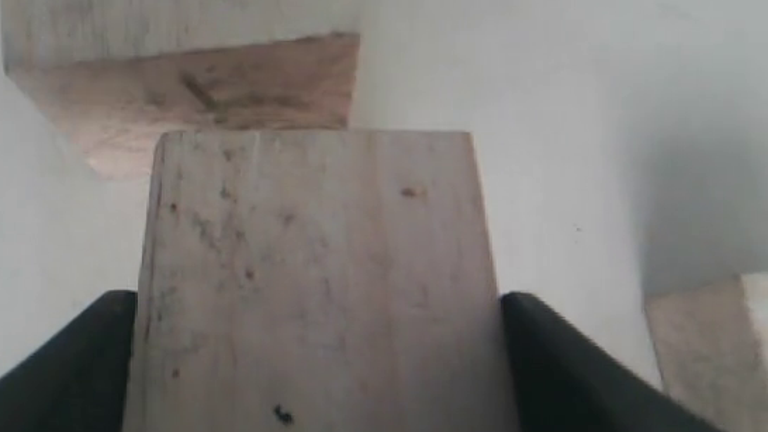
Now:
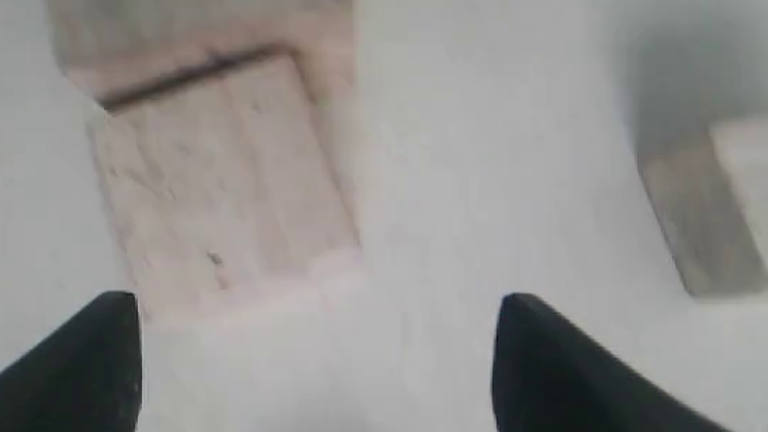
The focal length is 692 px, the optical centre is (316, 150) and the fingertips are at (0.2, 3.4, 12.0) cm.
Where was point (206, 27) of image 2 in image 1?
[186, 50]
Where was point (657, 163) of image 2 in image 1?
[669, 306]
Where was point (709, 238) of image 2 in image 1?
[723, 407]
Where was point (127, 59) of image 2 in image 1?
[88, 72]
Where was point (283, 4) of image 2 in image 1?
[279, 36]
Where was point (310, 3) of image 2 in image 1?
[311, 42]
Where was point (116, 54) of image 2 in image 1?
[76, 63]
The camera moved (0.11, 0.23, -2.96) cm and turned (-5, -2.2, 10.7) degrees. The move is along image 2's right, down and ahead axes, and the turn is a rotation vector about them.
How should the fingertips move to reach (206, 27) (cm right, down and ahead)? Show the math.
In image 1: (186, 50)
Lens distortion: small
With the camera's turn undone = (186, 50) rotated by (5, 2.2, -10.7) degrees = (189, 13)
Disparity in x = 189 − 206 = -17 px
Pixels from centre = 189 − 316 = -127 px
Depth = (focal length × move right − pixels from centre × move ahead) / disparity = (692 × 0.11 − (-127) × (-2.96)) / (-17) = (76.12 − 375.92) / (-17) = -299.8 / (-17) = 17.6 cm
Right of the camera = (x − centre x) × depth / focal length = (206 − 316) × 17.6 / 692 = -2.8 cm
Down from the camera = (y − centre y) × depth / focal length = (27 − 150) × 17.6 / 692 = -3.1 cm
From the fingertips = (right, down, depth) − fingertips = (-2.8, -3.1, 17.6) − (0.2, 3.4, 12.0) = (-3.0, -6.5, 5.6) cm
Between the fingers? no
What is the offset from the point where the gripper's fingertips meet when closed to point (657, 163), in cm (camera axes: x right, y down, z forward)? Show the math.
In image 1: (669, 306)
Lens distortion: small
With the camera's turn undone = (669, 306) rotated by (5, 2.2, -10.7) degrees = (716, 176)
Disparity in x = 716 − 657 = 59 px
Pixels from centre = 716 − 316 = 400 px
Depth = (focal length × move right − pixels from centre × move ahead) / disparity = (692 × 0.11 − 400 × (-2.96)) / 59 = (76.12 − (-1184)) / 59 = 1260.12 / 59 = 21.4 cm
Right of the camera = (x − centre x) × depth / focal length = (657 − 316) × 21.4 / 692 = 10.5 cm
Down from the camera = (y − centre y) × depth / focal length = (163 − 150) × 21.4 / 692 = 0.4 cm
From the fingertips = (right, down, depth) − fingertips = (10.5, 0.4, 21.4) − (0.2, 3.4, 12.0) = (10.3, -3.0, 9.4) cm
Between the fingers? no
